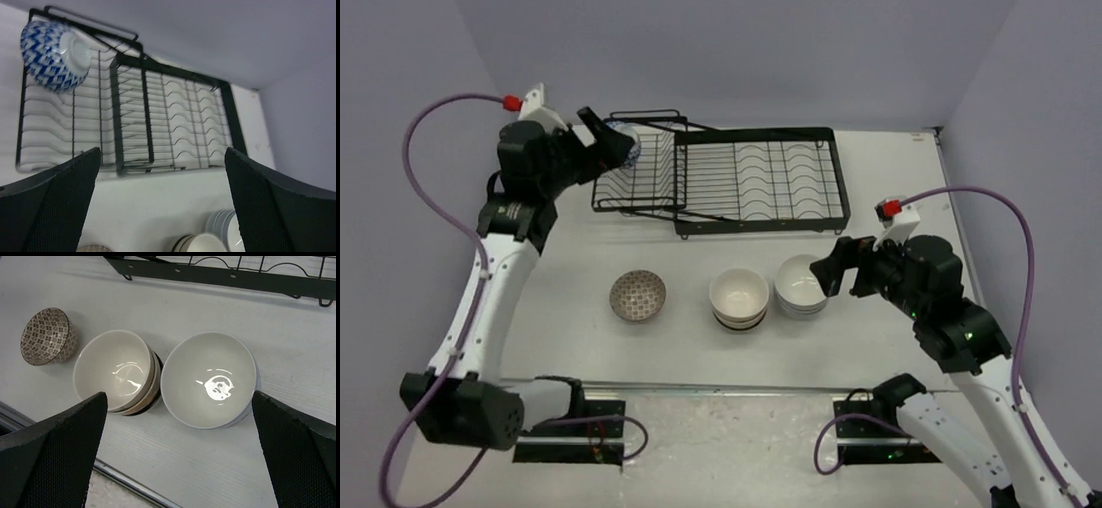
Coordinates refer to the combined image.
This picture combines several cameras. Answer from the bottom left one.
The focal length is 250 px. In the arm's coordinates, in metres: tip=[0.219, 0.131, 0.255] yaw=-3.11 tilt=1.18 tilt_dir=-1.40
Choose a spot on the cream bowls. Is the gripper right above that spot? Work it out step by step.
Cream bowls: pixel (118, 368)
Spot straight below the gripper: (232, 417)
Gap right in the picture ≈ -0.164 m
Gap up in the picture ≈ 0.073 m
Picture right, in the arm's axes = (cos(yaw), sin(yaw)) = (cos(-3.11), sin(-3.11)) = (-1.000, -0.032)
Picture up, in the arm's axes = (-sin(yaw), cos(yaw)) = (0.032, -1.000)
Move = gap right × picture right + gap up × picture up = -0.164 × (-1.000, -0.032) + 0.073 × (0.032, -1.000) = (0.166, -0.068) m
New position = tip + move = (0.219, 0.131) + (0.166, -0.068) = (0.385, 0.063) m
Length of the move = √(0.166² + (-0.068)²) = 0.179 m
Lined up (within 0.02 m)? 0.179 ≥ 0.02, so no
